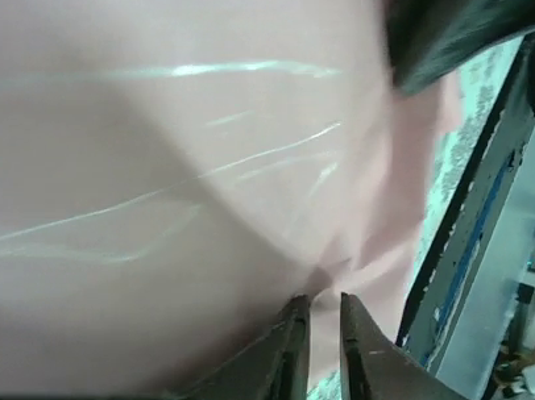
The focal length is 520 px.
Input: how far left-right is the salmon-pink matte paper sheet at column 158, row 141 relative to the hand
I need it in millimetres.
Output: For the salmon-pink matte paper sheet at column 158, row 141: 29 mm left.
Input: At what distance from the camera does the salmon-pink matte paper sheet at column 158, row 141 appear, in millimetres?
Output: The camera is 95 mm from the salmon-pink matte paper sheet at column 158, row 141.
